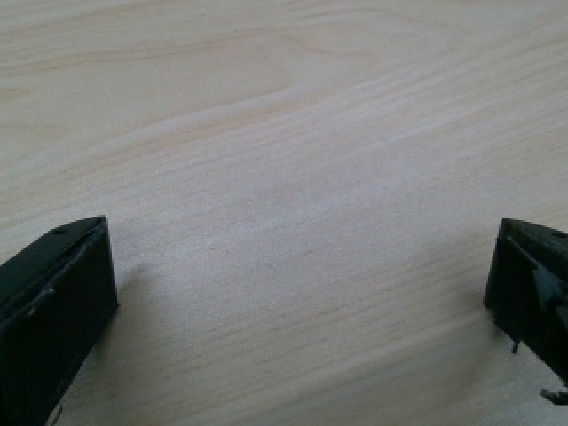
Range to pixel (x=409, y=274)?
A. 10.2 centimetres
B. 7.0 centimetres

A

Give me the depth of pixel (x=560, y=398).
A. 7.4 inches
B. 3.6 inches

B

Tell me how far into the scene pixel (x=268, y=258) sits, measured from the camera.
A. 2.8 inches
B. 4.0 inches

B

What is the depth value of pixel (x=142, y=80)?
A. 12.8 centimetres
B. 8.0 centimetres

A

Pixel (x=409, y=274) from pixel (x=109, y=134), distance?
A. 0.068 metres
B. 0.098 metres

B

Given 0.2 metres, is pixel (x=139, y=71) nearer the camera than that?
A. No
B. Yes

B

